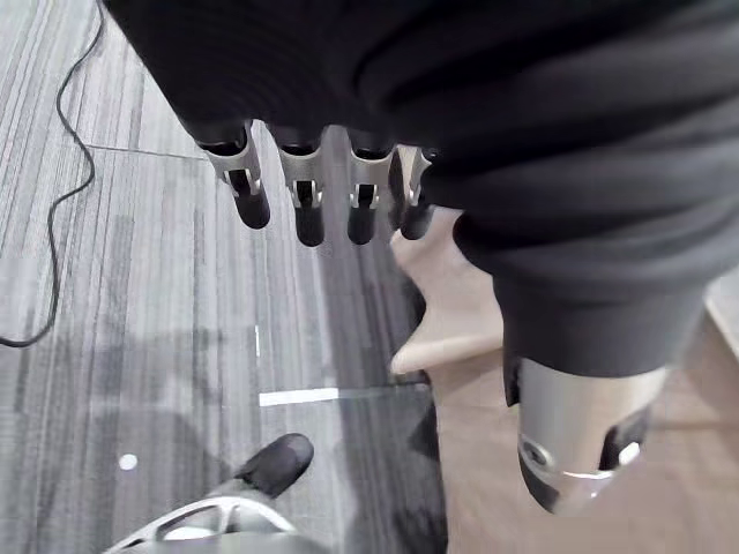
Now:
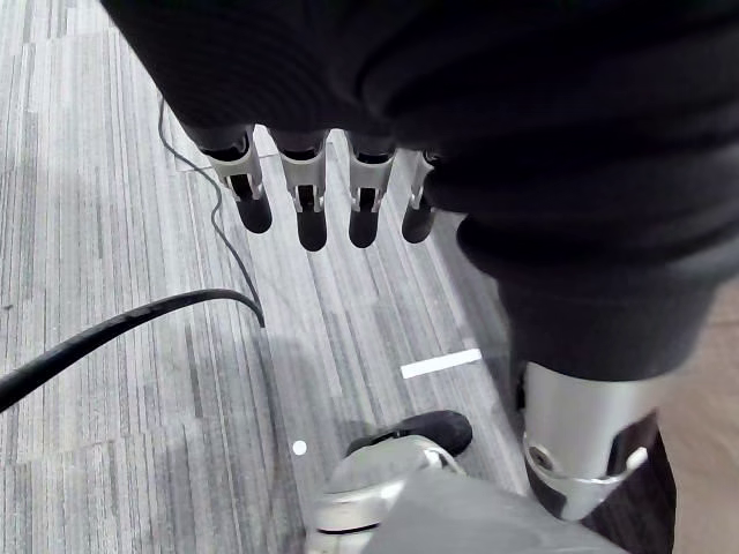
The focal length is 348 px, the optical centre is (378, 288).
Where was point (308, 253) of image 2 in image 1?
[197, 263]
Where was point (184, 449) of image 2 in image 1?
out of view
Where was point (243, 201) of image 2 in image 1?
on the gripper
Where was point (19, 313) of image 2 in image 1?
out of view
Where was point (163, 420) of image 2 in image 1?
out of view
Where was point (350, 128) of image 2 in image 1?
on the gripper
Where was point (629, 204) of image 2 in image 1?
on the gripper
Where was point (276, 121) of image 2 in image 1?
on the gripper
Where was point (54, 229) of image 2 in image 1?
out of view
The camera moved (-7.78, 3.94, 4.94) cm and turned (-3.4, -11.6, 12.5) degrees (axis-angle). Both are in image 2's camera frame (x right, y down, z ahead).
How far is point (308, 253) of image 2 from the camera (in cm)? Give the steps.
Match in image 1: (197, 263)
Lens distortion: small
Without the rotation = (197, 263) rotated by (3.4, 11.6, -12.5) degrees = (275, 275)
Parallax in x = 275 - 308 = -33 px
Pixels from centre = 275 - 378 = -103 px
Depth = (focal length * move right - pixels from centre * move ahead) / parallax = (348 * (-7.78) - (-103) * 4.94) / (-33) = (-2707.44 - (-508.82)) / (-33) = -2198.62 / (-33) = 66.6 cm
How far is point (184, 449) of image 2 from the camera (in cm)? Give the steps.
Match in image 1: out of view, so can't triangulate
Depth ~ 54.3 cm
